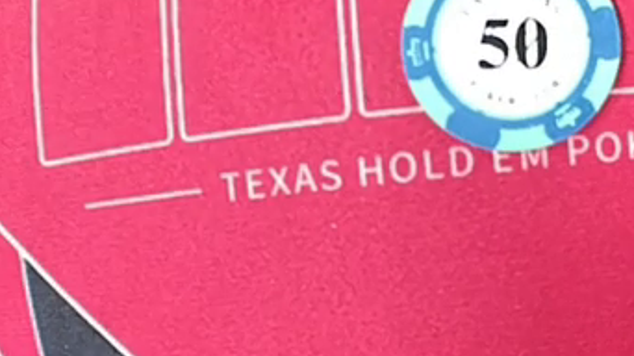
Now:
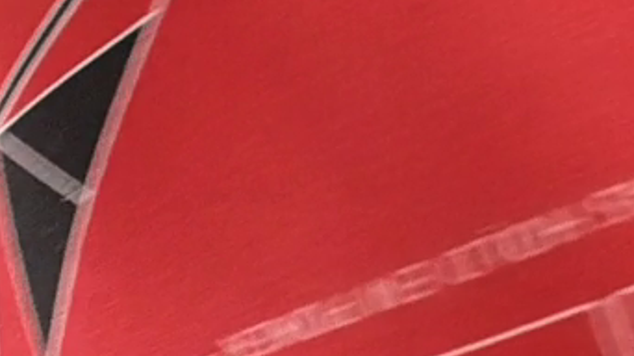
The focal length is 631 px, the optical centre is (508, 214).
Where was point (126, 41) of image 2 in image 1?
out of view
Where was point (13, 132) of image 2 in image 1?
out of view
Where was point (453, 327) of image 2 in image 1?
out of view
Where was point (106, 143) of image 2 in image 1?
out of view
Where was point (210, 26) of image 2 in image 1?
out of view
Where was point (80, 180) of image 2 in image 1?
out of view
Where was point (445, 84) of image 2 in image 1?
out of view
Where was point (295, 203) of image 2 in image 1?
out of view
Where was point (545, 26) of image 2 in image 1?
out of view
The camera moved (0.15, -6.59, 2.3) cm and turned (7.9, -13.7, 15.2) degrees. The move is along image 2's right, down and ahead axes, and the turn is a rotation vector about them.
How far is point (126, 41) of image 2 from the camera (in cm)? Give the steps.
In image 1: out of view, so can't triangulate
Depth by eye ≈ 10.8 cm
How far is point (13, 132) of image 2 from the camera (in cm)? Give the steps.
In image 1: out of view, so can't triangulate
Depth by eye ≈ 11.5 cm
